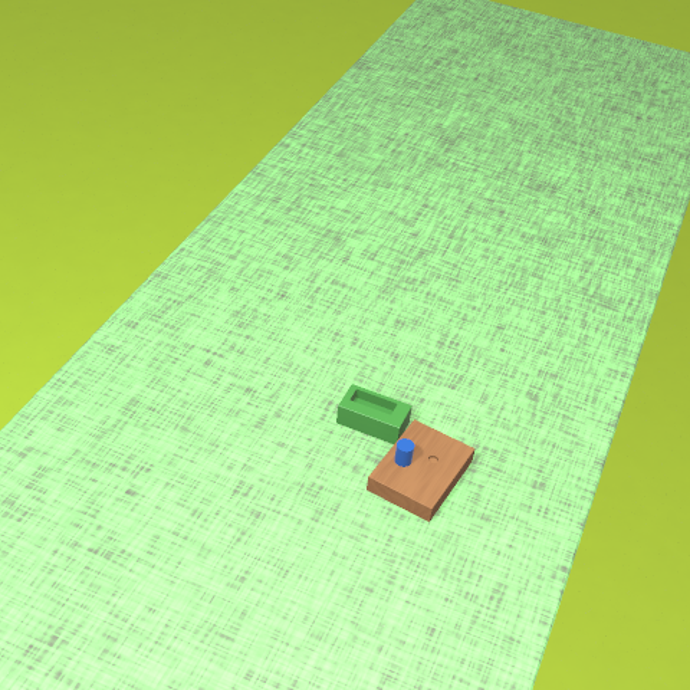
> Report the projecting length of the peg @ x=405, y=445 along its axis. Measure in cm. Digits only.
2.1
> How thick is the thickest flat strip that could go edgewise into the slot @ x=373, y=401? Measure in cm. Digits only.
1.8
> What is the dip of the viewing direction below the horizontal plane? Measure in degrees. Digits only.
42
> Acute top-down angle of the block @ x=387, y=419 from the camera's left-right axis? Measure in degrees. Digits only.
24
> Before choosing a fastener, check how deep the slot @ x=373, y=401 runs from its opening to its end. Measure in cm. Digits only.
1.2
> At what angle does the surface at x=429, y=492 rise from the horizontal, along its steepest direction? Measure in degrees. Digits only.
0
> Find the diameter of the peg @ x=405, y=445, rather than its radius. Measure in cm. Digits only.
1.7
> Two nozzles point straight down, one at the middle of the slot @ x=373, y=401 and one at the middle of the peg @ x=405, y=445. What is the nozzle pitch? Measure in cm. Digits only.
7.6
